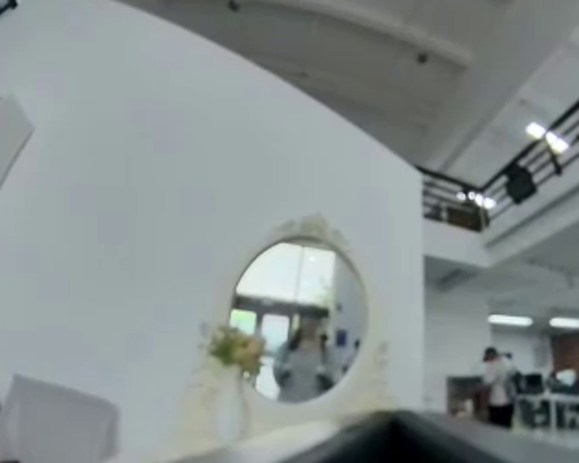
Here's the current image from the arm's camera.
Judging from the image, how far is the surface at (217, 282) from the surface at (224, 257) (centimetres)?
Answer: 9
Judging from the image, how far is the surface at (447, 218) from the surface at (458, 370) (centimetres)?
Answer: 231
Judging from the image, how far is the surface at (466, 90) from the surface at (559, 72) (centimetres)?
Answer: 157
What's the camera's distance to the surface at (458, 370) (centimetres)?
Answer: 319
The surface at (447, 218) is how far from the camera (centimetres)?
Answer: 331
